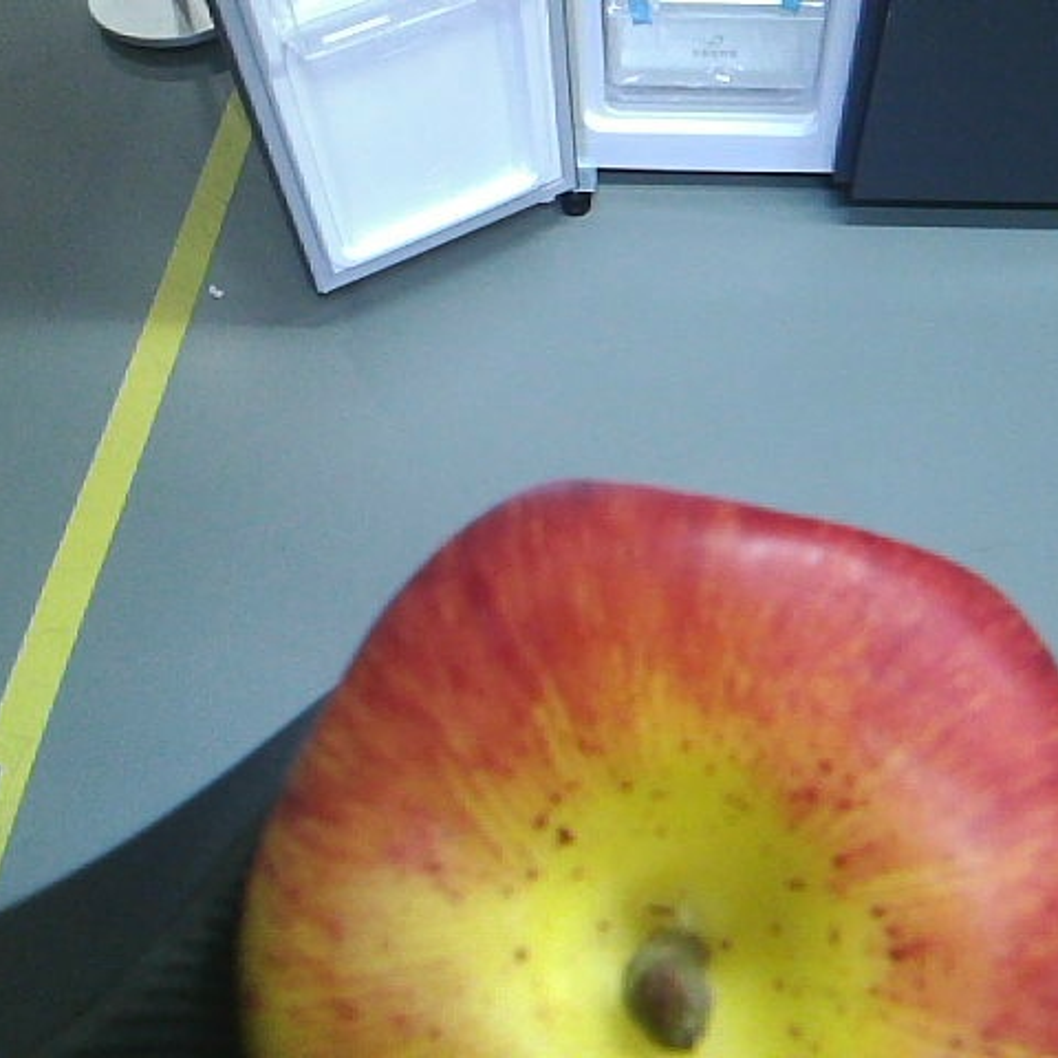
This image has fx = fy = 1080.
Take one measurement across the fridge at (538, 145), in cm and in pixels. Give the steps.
Actual size ≈ 76.5 cm
Opposite edges: (263, 145), (834, 145)
Size in the image = 834 - 263 = 571 px
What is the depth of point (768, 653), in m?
0.085
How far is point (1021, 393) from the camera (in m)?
1.389
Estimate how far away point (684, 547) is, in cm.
8.9
